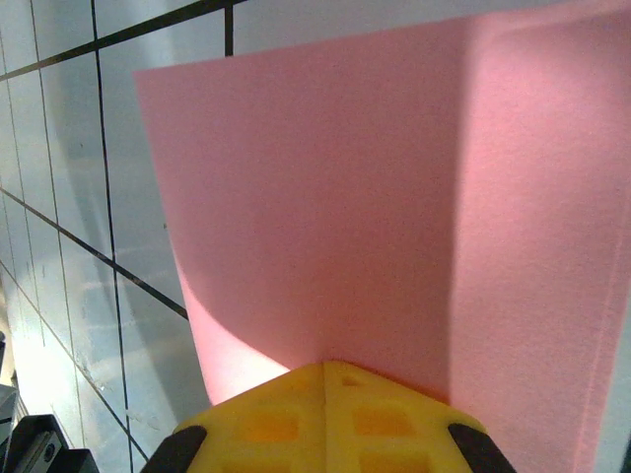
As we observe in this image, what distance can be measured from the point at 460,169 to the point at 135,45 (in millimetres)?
133

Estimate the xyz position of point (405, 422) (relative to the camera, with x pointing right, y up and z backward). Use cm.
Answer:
(1.5, -3.1, -6.6)

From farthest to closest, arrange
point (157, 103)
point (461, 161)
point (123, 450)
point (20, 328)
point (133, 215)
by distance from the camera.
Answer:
1. point (20, 328)
2. point (123, 450)
3. point (133, 215)
4. point (157, 103)
5. point (461, 161)

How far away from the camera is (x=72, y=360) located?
0.287 m

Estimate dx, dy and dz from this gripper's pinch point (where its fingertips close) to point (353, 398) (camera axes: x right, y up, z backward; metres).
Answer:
(0.005, 0.005, 0.021)

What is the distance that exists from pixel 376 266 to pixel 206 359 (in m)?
0.086

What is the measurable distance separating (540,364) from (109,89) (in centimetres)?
17.9

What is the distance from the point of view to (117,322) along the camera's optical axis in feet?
0.659

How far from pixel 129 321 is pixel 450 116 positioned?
7.01 inches

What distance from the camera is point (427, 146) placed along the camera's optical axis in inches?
2.59

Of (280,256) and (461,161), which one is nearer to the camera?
(461,161)

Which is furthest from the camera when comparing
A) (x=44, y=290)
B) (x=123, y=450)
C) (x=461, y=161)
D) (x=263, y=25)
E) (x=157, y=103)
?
(x=44, y=290)

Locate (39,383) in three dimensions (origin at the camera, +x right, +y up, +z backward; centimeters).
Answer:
(-29.3, -15.2, -41.0)

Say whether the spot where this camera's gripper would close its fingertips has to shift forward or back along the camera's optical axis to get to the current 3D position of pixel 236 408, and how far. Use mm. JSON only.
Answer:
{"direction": "back", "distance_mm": 24}

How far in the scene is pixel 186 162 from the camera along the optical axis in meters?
0.122

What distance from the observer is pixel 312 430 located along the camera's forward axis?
0.062 m

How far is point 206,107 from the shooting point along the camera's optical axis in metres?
0.109

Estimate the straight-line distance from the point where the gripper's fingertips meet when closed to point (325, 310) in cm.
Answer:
1.9

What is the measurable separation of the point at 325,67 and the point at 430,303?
5.0 cm

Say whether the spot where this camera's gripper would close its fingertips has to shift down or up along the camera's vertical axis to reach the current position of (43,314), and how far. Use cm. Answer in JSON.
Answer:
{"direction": "down", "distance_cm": 3.0}

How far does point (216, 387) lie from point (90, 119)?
0.460 feet

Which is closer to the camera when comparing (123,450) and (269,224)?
(269,224)

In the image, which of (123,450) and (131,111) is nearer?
(131,111)

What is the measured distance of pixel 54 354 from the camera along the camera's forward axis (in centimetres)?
33.1

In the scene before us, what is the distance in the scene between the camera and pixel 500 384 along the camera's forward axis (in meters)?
0.065

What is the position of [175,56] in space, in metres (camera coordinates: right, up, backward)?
(-0.044, 0.058, -0.123)

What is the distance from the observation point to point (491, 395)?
66 mm
